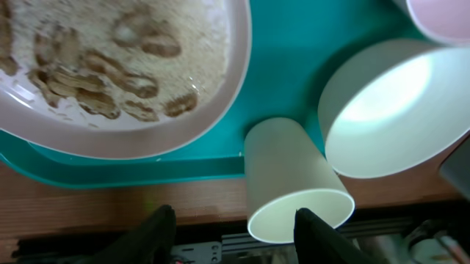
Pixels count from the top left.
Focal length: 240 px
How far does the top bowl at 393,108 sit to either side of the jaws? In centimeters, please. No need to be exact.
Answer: I'd say 15 cm to the right.
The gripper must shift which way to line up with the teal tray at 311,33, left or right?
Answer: Confirmed: right.
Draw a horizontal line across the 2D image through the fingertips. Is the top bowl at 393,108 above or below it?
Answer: In the 2D image, the top bowl at 393,108 is above the fingertips.
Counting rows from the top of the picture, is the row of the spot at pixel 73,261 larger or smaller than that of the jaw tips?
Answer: The row number is larger for the spot at pixel 73,261.
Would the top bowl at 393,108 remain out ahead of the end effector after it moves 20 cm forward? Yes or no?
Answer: no
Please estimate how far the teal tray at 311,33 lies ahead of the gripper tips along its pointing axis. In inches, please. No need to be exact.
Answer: 4 in or so.
